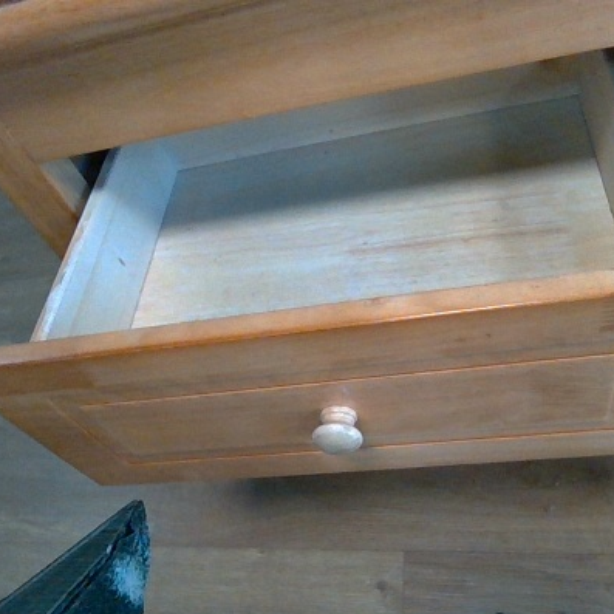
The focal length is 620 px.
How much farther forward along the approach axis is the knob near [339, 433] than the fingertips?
Estimated 0.170m.
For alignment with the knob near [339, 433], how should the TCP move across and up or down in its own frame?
You'd move 0.008m to the left and 0.103m down.
